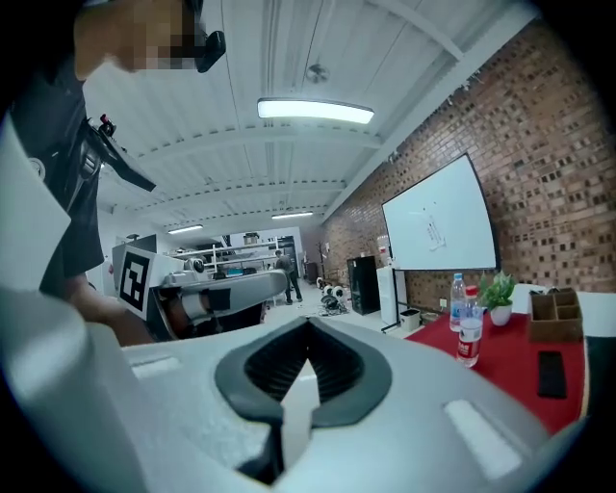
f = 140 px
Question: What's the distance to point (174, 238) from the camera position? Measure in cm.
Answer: Approximately 421.6 cm.

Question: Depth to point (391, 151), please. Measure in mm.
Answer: Estimated at 1858 mm.

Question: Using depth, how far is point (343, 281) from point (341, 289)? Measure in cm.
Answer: Approximately 21.2 cm.

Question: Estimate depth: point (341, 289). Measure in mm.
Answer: Looks like 3357 mm.

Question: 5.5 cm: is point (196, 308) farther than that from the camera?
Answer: yep

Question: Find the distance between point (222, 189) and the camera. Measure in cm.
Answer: Roughly 295.8 cm from the viewpoint.

